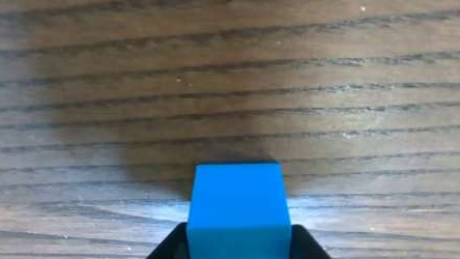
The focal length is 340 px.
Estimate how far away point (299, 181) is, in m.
0.113
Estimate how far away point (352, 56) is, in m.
0.093
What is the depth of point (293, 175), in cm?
11.2
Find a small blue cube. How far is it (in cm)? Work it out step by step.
Pixel: (238, 223)
Edge pixels: (186, 229), (290, 226)
Apparent size = √((290 - 186)² + (229 - 226)²) = 104 px
Physical size ≈ 2.5 cm
Depth = focal length · physical size / apparent size = 340 · 2.5 / 104 = 8.2 cm
